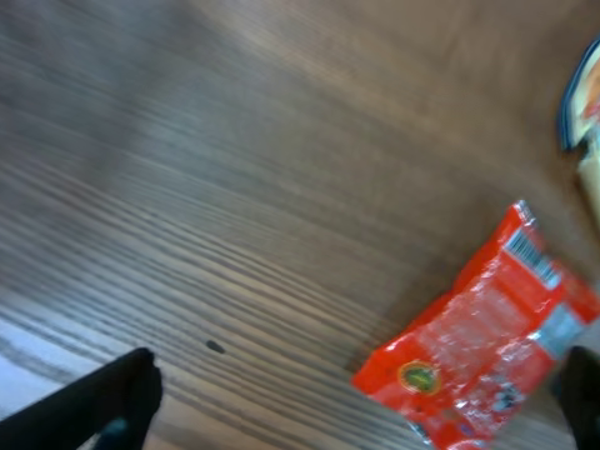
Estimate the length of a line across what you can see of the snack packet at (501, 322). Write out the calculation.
Actual size ~ 15.0 cm
Edge pixels: (410, 420), (557, 263)
Size in the image = sqrt((557 - 410)**2 + (420 - 263)**2) = 215 px
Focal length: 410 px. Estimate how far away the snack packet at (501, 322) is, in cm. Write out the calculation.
Distance = focal length * actual size / size in the image = 410 * 15.0 / 215 = 28.6 cm
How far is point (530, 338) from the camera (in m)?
0.269
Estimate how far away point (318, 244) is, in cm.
27.6
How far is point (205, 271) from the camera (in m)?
0.266
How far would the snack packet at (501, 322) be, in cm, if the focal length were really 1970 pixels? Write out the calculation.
Distance = focal length * actual size / size in the image = 1970 * 15.0 / 215 = 137.4 cm
